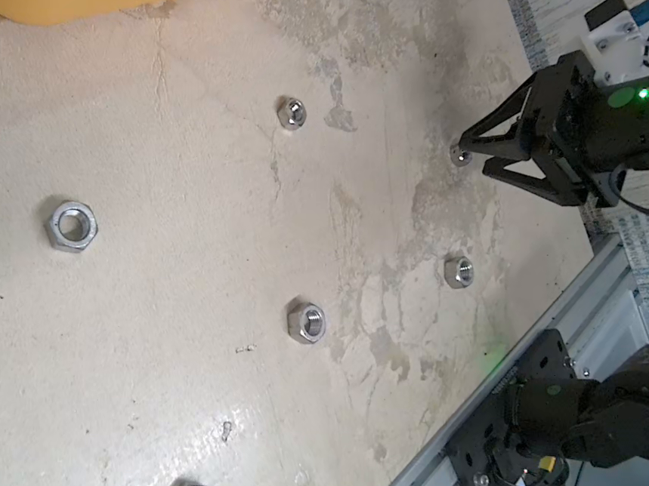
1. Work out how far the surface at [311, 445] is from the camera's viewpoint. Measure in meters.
0.34 meters.
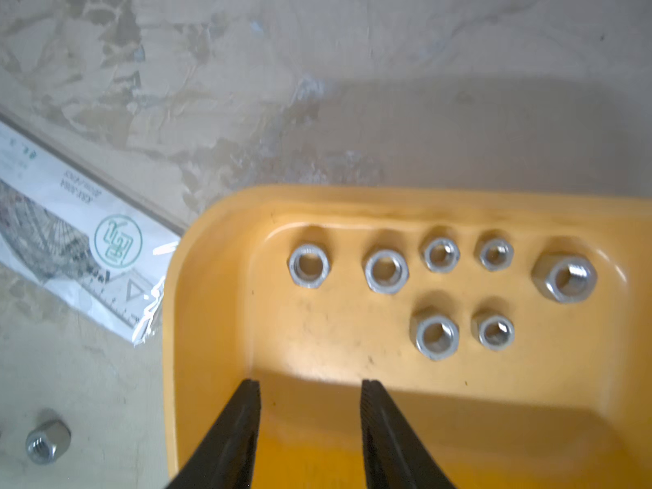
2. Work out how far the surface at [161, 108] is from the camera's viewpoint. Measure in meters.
0.17 meters.
